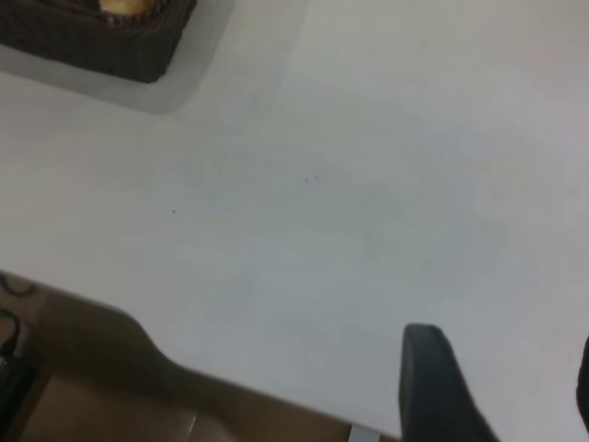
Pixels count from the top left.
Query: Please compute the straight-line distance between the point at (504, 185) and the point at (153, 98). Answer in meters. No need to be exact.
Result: Best guess: 0.31 meters.
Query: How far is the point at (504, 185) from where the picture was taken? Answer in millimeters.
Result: Estimated at 476 millimeters.
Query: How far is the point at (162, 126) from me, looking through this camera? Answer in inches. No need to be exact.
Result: Roughly 19 inches.
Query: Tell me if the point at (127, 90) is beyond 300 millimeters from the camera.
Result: Yep.
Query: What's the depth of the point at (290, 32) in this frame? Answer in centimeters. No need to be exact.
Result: Looks like 52 centimeters.
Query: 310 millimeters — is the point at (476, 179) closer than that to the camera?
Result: Nope.
